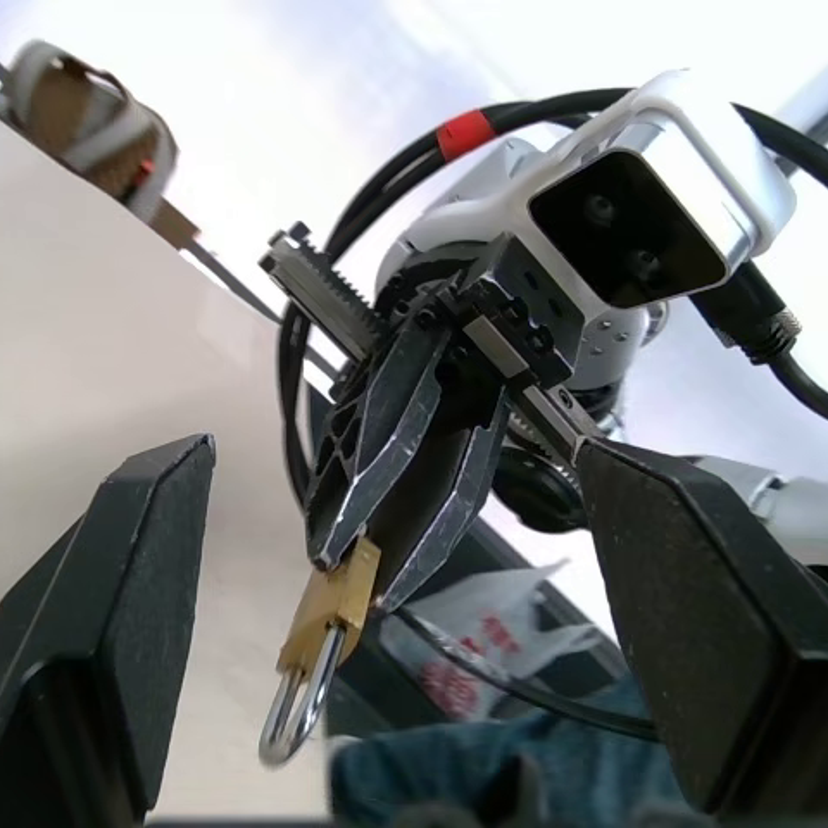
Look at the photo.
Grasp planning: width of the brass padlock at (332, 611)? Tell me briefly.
In reality, the brass padlock at (332, 611) is 1.1 cm wide.
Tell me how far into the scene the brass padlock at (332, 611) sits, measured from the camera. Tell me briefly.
The range from the camera to the brass padlock at (332, 611) is 11.9 cm.
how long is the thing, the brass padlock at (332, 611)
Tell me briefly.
The actual length of the brass padlock at (332, 611) is close to 4.2 cm.
